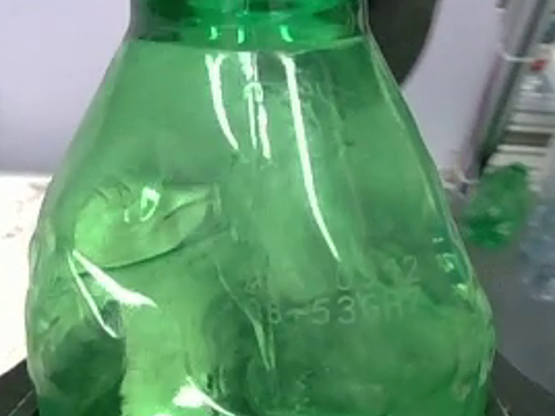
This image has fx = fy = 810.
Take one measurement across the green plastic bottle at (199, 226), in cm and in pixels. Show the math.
Physical span ≈ 4.7 cm
Edge pixels: (38, 226), (452, 226)
Apparent span = 452 - 38 = 414 px
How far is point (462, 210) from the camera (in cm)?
92.3
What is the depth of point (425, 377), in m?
0.09
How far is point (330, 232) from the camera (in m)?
0.08
